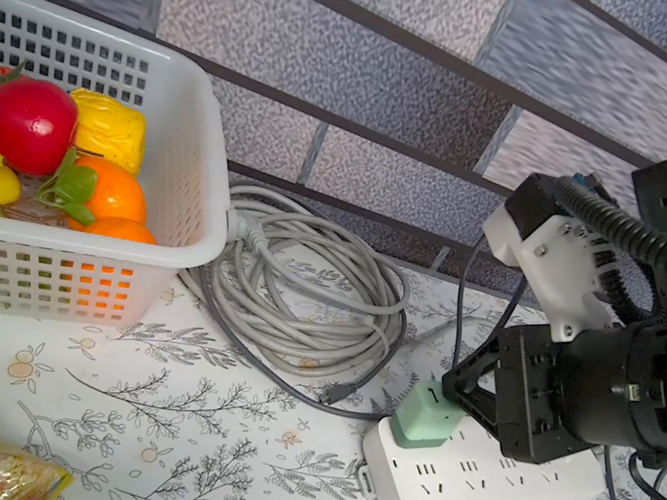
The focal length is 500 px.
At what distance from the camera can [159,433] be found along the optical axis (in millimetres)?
319

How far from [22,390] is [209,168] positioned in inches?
7.02

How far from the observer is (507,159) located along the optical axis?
0.57 meters

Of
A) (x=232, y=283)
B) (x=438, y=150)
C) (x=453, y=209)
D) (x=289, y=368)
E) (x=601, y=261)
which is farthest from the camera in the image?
(x=453, y=209)

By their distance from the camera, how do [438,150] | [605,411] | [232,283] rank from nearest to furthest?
[605,411]
[232,283]
[438,150]

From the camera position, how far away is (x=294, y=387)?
393 millimetres

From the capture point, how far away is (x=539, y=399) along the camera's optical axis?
0.24 m

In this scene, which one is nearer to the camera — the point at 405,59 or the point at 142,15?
the point at 142,15

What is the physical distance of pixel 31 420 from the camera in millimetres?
294

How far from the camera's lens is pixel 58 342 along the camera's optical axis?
1.109 ft

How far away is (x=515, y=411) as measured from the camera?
0.24 metres

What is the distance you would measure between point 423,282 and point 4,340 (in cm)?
40.6

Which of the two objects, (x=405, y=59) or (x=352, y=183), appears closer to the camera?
(x=405, y=59)

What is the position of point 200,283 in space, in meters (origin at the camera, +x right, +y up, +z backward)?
(-0.108, -0.028, -0.417)

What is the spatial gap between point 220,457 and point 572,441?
217 millimetres

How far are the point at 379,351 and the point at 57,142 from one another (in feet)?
0.95

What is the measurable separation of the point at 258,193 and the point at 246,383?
8.37 inches

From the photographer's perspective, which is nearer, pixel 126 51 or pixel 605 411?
pixel 605 411

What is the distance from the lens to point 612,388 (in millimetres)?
216

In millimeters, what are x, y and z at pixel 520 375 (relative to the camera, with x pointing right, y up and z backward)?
(94, -59, -240)

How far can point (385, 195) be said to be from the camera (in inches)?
23.01

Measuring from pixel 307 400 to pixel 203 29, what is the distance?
0.32 metres

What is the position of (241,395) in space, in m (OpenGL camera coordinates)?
(-0.067, -0.103, -0.366)
